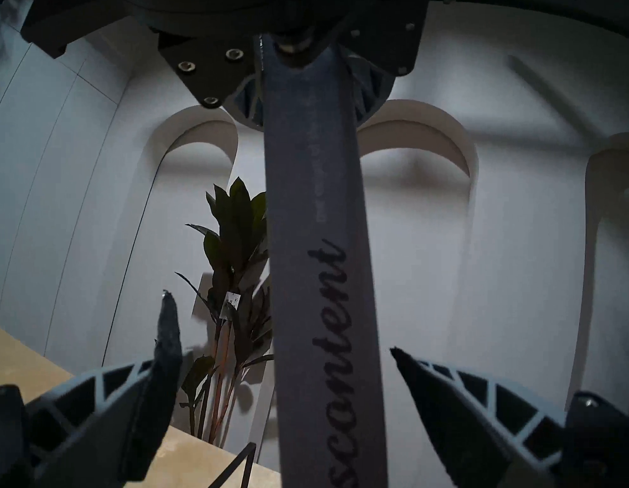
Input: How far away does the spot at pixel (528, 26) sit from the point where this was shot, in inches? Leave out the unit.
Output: 61.2
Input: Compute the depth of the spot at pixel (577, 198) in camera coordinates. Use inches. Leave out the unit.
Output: 49.5
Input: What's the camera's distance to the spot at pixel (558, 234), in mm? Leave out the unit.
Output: 1245
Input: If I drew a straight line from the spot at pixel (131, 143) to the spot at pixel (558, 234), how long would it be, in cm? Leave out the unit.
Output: 261.2
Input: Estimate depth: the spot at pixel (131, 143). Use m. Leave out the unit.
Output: 2.103
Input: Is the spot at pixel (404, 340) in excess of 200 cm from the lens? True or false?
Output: false
